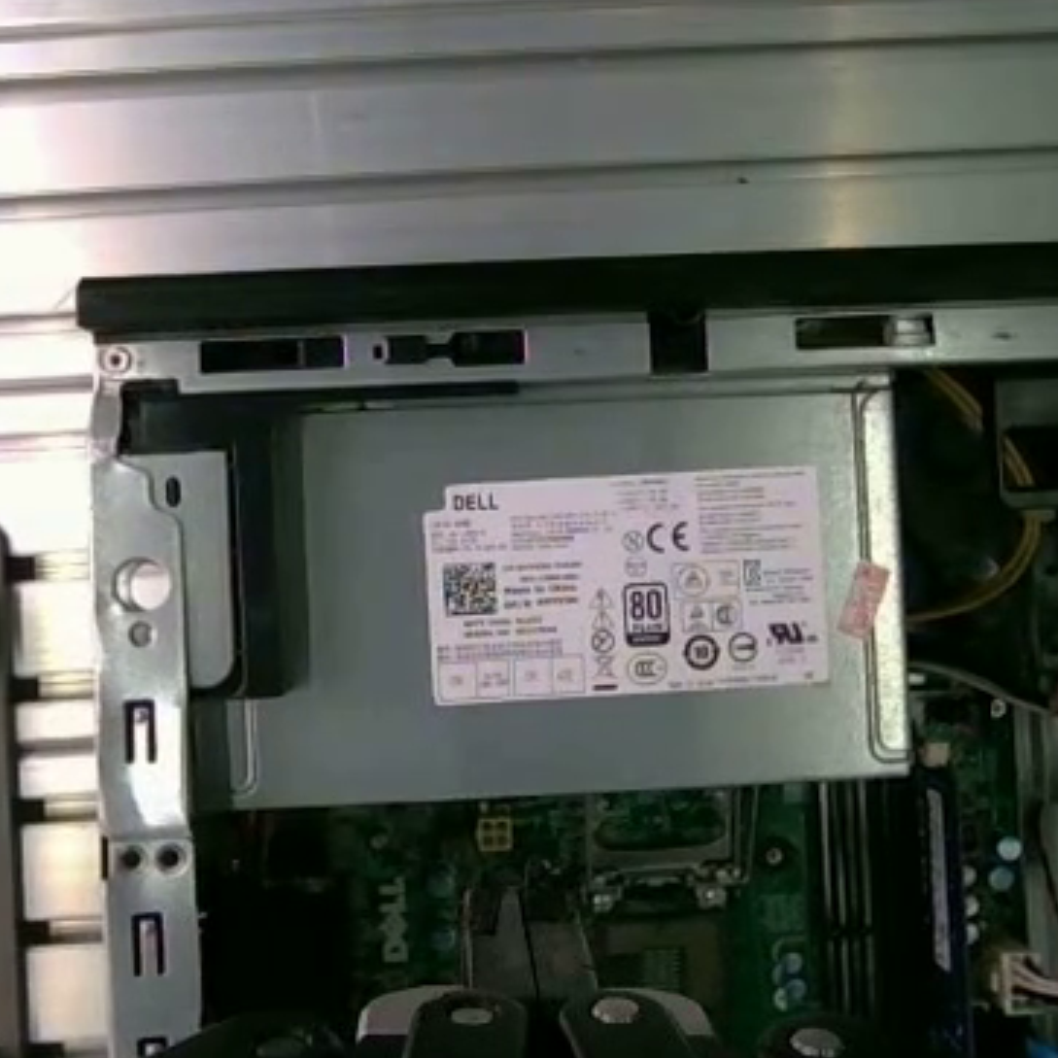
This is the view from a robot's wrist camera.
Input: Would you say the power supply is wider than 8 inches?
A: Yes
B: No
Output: B
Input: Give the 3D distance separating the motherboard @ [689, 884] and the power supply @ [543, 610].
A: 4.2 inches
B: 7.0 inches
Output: B
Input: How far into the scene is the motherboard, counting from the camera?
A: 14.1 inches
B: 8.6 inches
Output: A
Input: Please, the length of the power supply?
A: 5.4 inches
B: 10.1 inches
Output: A
